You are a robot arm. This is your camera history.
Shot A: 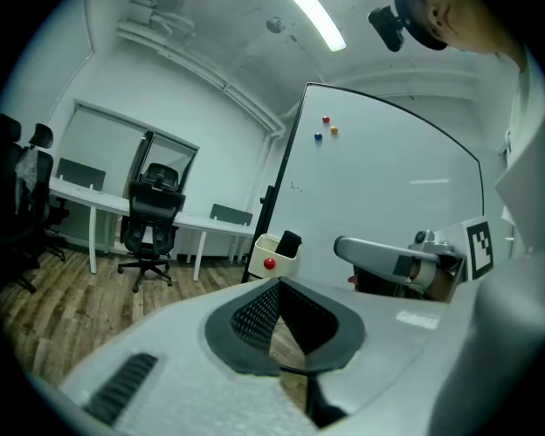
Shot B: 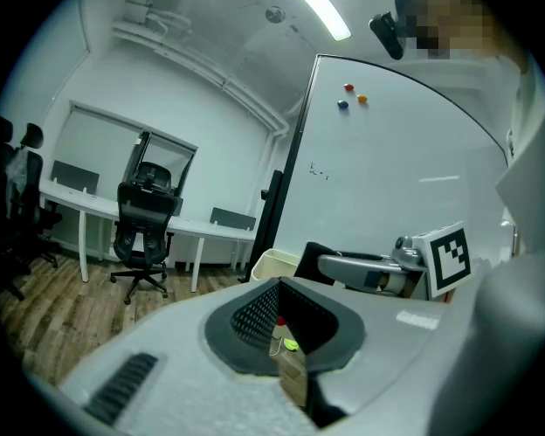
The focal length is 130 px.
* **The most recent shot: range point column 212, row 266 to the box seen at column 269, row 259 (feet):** 7
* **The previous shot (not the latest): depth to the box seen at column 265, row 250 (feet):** 1
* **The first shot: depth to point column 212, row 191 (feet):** 7
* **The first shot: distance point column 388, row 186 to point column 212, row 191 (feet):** 7
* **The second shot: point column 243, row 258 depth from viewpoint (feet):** 8
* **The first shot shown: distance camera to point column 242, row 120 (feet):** 7
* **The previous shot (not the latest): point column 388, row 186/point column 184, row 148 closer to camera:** point column 388, row 186
